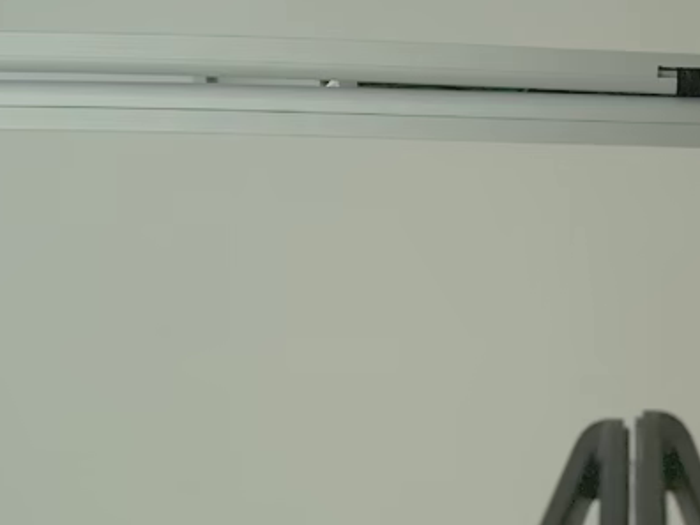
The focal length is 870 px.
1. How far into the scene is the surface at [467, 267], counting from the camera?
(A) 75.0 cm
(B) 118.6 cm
A
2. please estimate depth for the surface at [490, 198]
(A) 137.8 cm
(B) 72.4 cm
B
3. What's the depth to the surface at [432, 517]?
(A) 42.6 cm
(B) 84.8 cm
B
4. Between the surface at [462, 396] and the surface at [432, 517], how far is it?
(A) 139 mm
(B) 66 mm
A
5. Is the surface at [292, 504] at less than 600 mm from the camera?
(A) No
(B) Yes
A
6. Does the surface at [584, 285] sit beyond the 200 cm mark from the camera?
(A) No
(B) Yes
A
